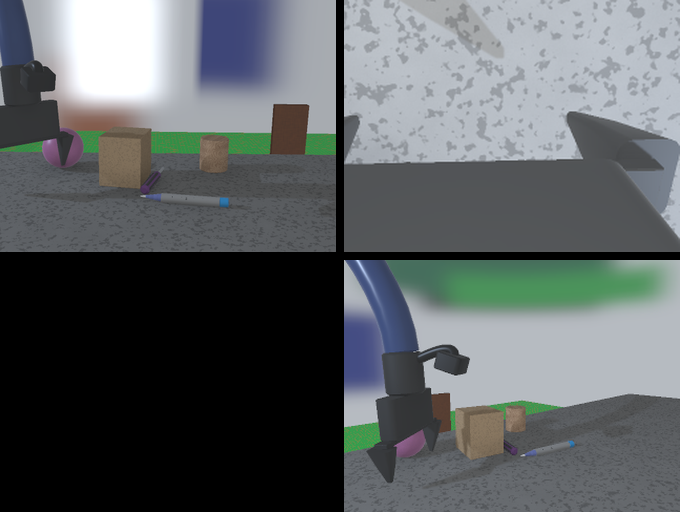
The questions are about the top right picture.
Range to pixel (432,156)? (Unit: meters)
Around 0.182 m
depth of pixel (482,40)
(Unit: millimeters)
Around 154 mm
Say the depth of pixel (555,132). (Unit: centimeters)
Around 18.3 cm
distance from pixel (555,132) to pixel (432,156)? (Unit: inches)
Around 2.8 in
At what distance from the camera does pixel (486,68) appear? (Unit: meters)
Around 0.161 m
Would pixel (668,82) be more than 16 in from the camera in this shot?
No
